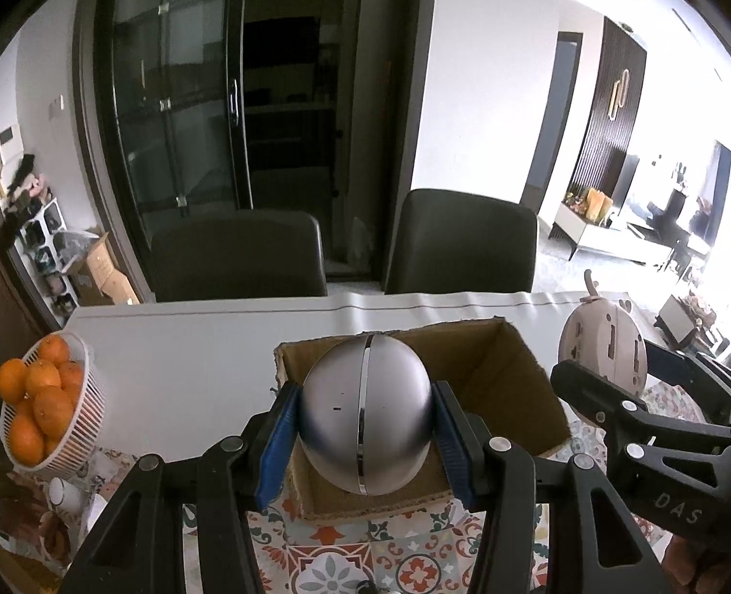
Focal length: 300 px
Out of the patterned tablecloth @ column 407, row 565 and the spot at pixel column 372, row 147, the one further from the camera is the spot at pixel column 372, row 147.
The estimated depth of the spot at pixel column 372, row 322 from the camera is 479mm.
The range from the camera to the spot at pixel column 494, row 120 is 1045mm.
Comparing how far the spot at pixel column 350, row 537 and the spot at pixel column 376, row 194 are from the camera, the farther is the spot at pixel column 376, row 194.
